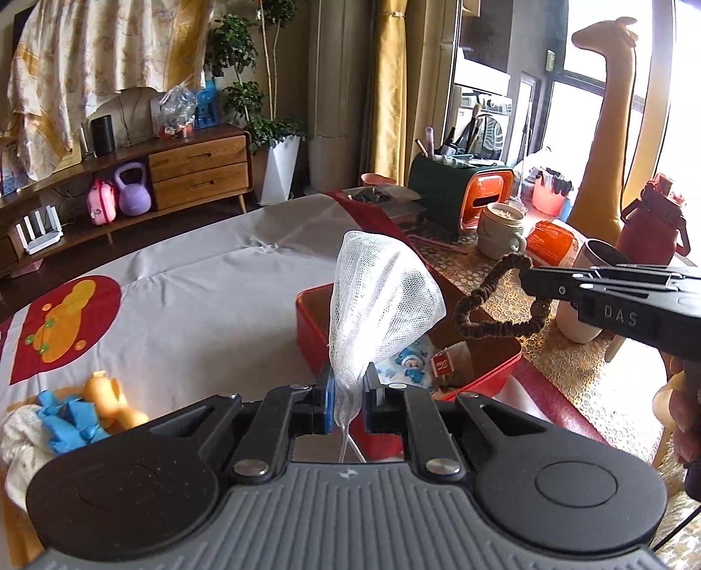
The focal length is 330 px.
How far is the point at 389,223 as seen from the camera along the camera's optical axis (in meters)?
0.49

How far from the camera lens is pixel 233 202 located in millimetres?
1667

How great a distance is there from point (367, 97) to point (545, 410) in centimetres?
161.9

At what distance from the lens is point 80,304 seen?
38.4 cm

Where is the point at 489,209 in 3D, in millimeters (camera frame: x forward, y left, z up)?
(516, -244, 141)

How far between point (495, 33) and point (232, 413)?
259.8cm

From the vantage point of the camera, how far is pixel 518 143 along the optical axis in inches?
87.70

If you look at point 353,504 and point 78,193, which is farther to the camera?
point 78,193

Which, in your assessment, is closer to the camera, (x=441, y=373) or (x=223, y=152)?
(x=441, y=373)

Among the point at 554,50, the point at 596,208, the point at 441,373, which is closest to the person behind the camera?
the point at 441,373

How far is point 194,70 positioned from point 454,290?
161.4 cm

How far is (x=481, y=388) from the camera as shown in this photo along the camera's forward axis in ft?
0.88

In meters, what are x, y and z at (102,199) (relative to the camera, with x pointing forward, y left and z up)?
(1.160, 1.127, 0.422)

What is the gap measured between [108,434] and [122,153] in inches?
60.72

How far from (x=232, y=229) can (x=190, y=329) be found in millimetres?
251

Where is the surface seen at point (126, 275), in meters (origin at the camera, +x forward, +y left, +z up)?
(0.447, 0.359, 0.026)

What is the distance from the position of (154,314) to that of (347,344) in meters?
0.36

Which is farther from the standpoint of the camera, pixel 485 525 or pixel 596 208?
pixel 596 208

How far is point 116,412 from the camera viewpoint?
0.798ft

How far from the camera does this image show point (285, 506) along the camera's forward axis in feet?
0.15

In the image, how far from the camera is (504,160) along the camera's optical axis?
2189 millimetres

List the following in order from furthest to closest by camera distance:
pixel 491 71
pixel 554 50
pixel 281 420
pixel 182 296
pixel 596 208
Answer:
pixel 554 50 > pixel 491 71 > pixel 596 208 > pixel 182 296 > pixel 281 420

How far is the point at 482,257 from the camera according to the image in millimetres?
543
